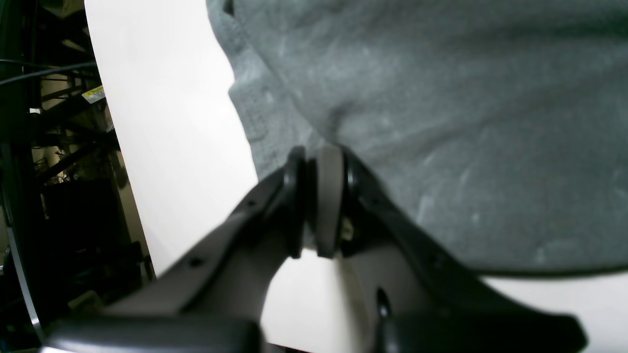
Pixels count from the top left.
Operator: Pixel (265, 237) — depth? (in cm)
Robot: 7.9 cm.
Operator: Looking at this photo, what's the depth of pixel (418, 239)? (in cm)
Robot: 6.5 cm.
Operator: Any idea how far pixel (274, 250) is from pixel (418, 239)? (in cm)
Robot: 4.5 cm.
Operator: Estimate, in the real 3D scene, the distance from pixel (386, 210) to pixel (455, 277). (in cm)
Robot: 2.5 cm.
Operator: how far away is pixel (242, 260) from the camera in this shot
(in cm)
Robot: 6.8 cm.
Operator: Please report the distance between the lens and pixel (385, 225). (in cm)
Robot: 6.9 cm.
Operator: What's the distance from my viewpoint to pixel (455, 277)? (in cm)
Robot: 5.5 cm.
